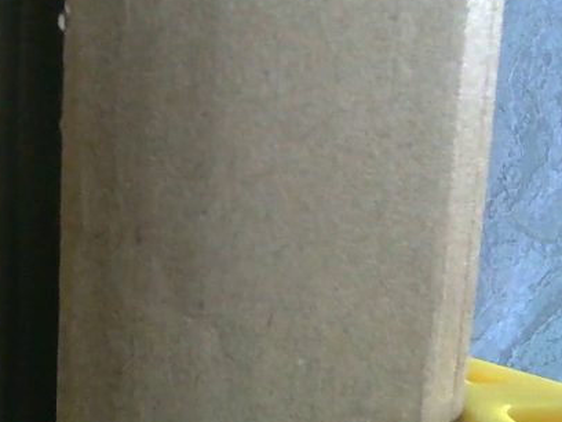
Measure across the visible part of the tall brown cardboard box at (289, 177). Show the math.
Physical span ≈ 5.1 cm
Edge pixels: (65, 174), (484, 180)
Span in pixels = sqrt((484 - 65)^2 + (180 - 174)^2) = 419 px
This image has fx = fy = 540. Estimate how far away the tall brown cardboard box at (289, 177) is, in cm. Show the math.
Distance = focal length * physical span / span in pixels = 540 * 5.1 / 419 = 6.6 cm
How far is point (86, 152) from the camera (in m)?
0.066
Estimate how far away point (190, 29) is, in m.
0.062
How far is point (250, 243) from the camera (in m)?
0.063
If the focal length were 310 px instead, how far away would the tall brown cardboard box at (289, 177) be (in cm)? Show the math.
Distance = focal length * physical span / span in pixels = 310 * 5.1 / 419 = 3.8 cm
